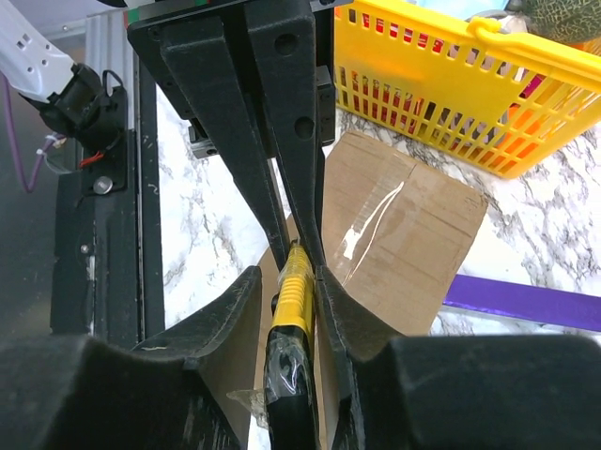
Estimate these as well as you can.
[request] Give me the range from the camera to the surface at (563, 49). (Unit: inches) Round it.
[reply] 11
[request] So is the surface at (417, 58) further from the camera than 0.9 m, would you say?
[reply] No
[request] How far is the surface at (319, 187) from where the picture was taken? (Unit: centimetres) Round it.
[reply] 19
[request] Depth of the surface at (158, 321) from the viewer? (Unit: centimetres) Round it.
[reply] 49
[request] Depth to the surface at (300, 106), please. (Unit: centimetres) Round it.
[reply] 14
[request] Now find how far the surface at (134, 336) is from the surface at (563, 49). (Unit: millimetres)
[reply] 553
